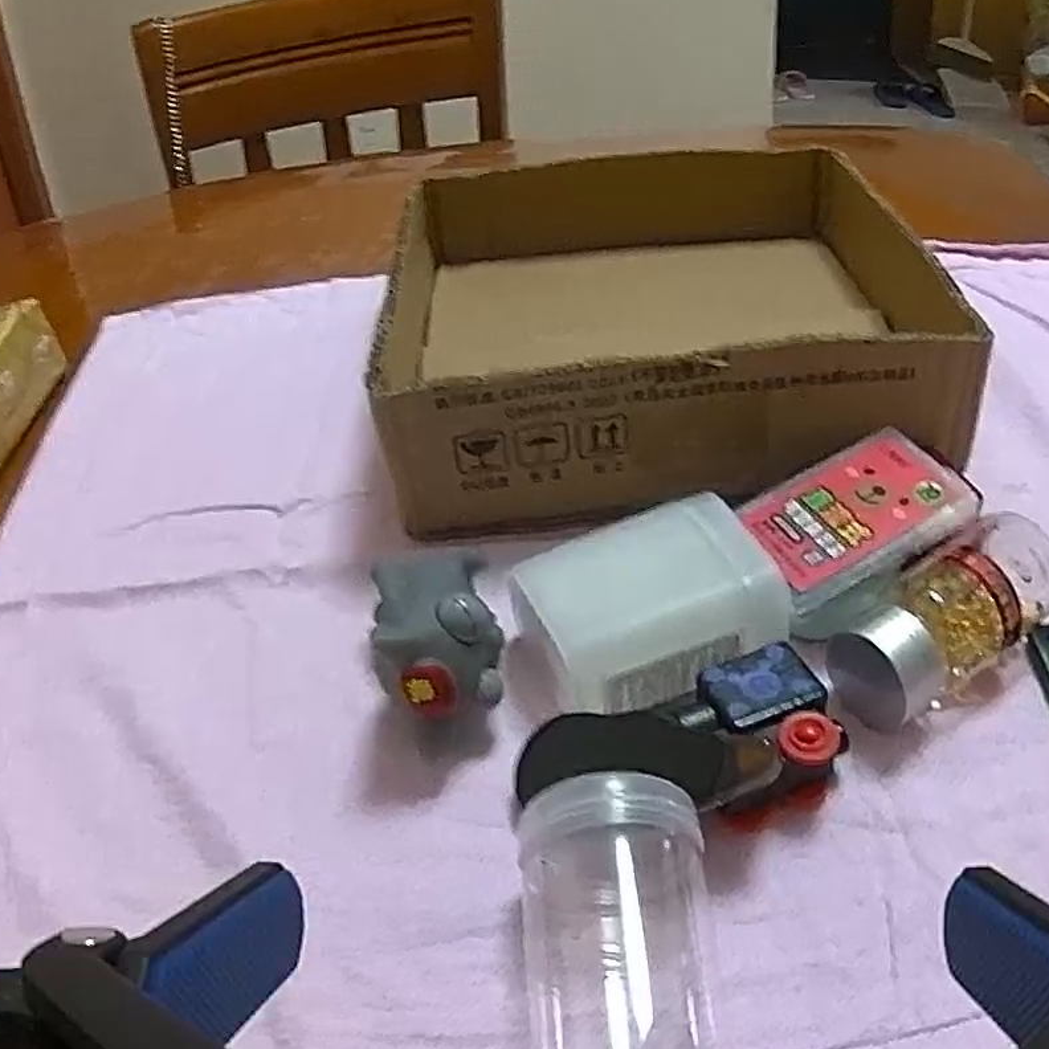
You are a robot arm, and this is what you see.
1. Judging by the image, how wide do you think the white container at (662, 595) is, in cm?
8.3
2. Which object has the greater depth, the cardboard box at (780, 272) or the grey toy?
cardboard box
3. How far do you reckon the white container at (662, 595) is from the cardboard box at (780, 272), in cm?
30.0
